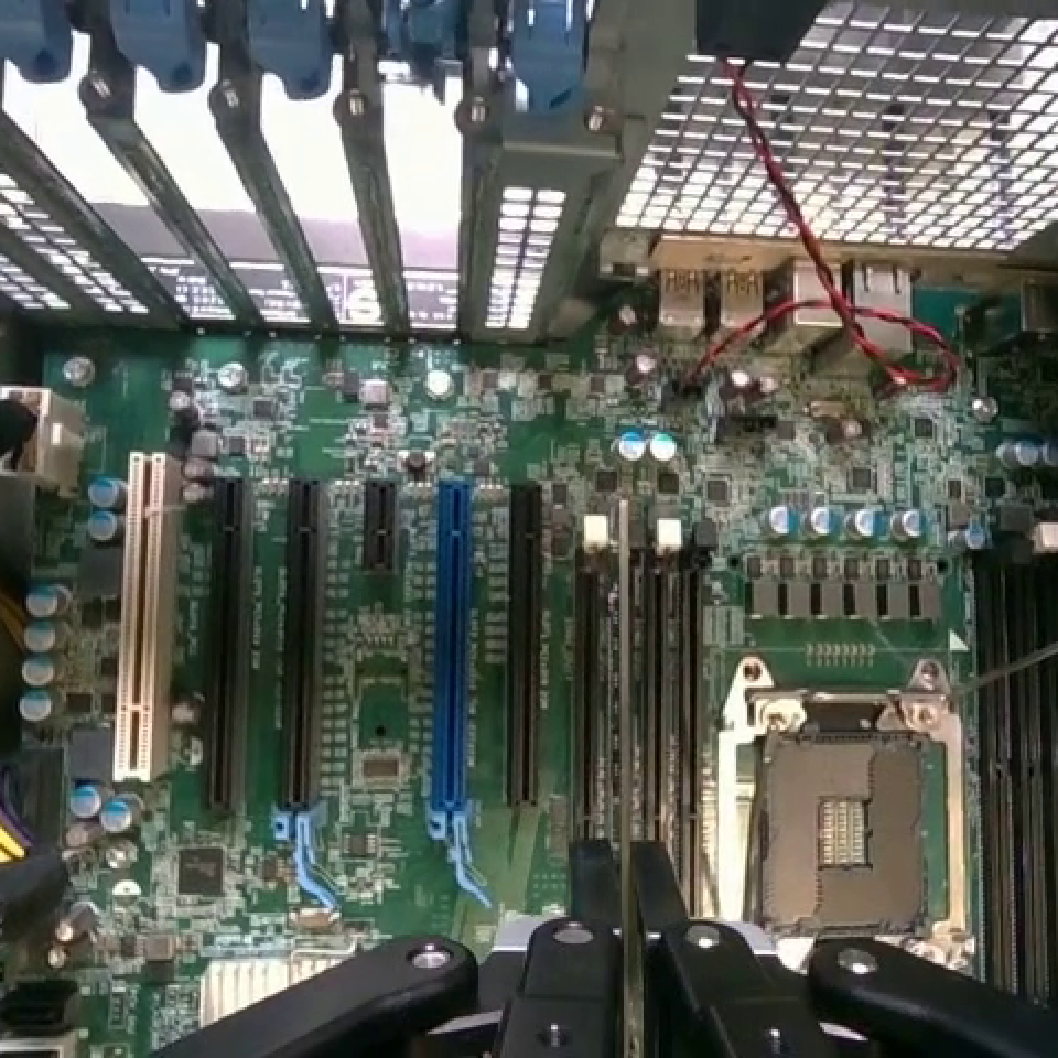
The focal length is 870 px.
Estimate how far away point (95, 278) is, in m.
0.211
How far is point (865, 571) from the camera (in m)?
0.264
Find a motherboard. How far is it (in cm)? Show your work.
Location: (402, 622)
Edge pixels: (22, 700), (973, 646)
Apparent size = √((973 − 22)² + (700 − 646)²) = 953 px
Actual size ≈ 27.2 cm
Distance = focal length × actual size ÷ apparent size = 870 × 27.2 ÷ 953 = 24.8 cm
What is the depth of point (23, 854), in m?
0.192
